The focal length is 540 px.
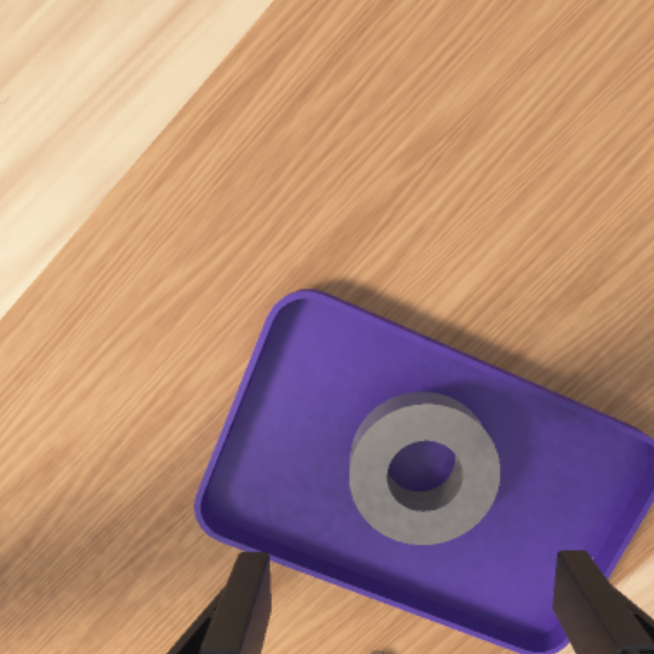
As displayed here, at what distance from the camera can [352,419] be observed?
23.7 centimetres

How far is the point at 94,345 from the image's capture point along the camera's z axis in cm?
24.3

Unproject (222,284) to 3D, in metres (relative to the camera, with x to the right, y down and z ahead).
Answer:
(-0.044, -0.017, 0.235)

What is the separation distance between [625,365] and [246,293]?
0.555 ft

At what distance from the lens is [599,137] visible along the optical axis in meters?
0.216

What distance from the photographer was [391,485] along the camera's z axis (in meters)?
0.232

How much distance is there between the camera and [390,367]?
0.763 ft

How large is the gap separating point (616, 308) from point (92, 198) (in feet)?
0.739

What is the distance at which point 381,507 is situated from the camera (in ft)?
0.729

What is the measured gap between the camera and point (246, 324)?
0.237 meters

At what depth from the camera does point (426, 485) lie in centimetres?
23.9

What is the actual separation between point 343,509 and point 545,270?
0.139m

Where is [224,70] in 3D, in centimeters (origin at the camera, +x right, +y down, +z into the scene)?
(-3.9, -9.9, 22.3)
